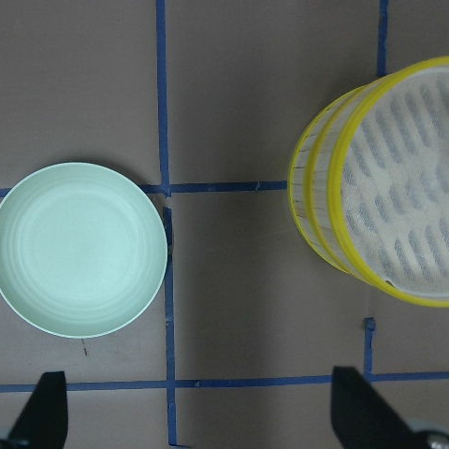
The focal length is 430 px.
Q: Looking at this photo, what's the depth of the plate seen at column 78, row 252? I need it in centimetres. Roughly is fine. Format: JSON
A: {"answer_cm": 50}
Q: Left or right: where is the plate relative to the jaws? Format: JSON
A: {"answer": "left"}
